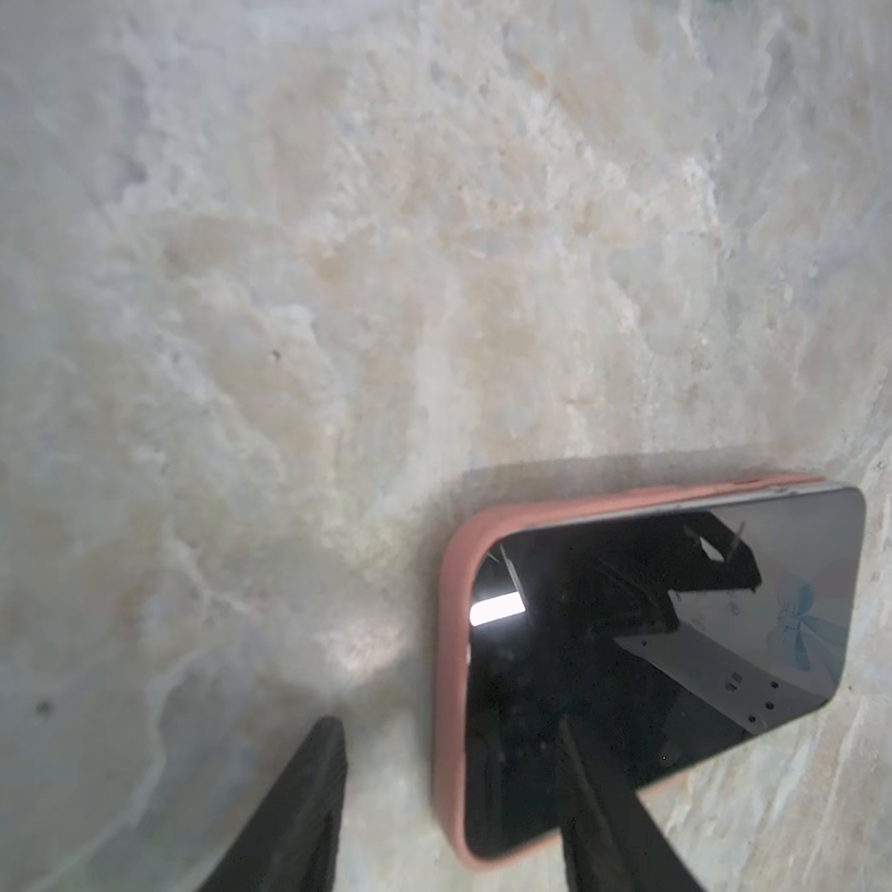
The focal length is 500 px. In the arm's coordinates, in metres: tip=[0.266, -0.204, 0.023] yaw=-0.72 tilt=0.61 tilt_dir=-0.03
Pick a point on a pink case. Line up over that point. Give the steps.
Pink case: at (449, 618)
Going straight down, the gripper lands at: (425, 720)
Error right in the picture ~ 0.004 m
Error up in the picture ~ 0.021 m
Picture right, in the arm's axes = (cos(yaw), sin(yaw)) = (cos(-0.72), sin(-0.72)) = (0.752, -0.659)
Picture up, in the arm's axes = (-sin(yaw), cos(yaw)) = (0.659, 0.752)
Move = error right * picture right + error up * picture up = 0.004 * (0.752, -0.659) + 0.021 * (0.659, 0.752) = (0.017, 0.013) m
New position = tip + move = (0.266, -0.204) + (0.017, 0.013) = (0.283, -0.191) m
Length of the move = sqrt(0.017**2 + 0.013**2) = 0.021 m
Lined up before moving (within 0.02 m)? 0.021 >= 0.02, so no
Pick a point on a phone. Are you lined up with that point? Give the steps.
Phone: at (661, 641)
Going straight down, the gripper lands at: (425, 720)
Error right in the picture ~ 0.061 m
Error up in the picture ~ 0.005 m
Picture right, in the arm's axes = (cos(yaw), sin(yaw)) = (cos(-0.72), sin(-0.72)) = (0.752, -0.659)
Picture up, in the arm's axes = (-sin(yaw), cos(yaw)) = (0.659, 0.752)
Move = error right * picture right + error up * picture up = 0.061 * (0.752, -0.659) + 0.005 * (0.659, 0.752) = (0.049, -0.036) m
New position = tip + move = (0.266, -0.204) + (0.049, -0.036) = (0.315, -0.240) m
Length of the move = sqrt(0.049**2 + (-0.036)**2) = 0.061 m
Lined up (within 0.02 m)? 0.061 >= 0.02, so no
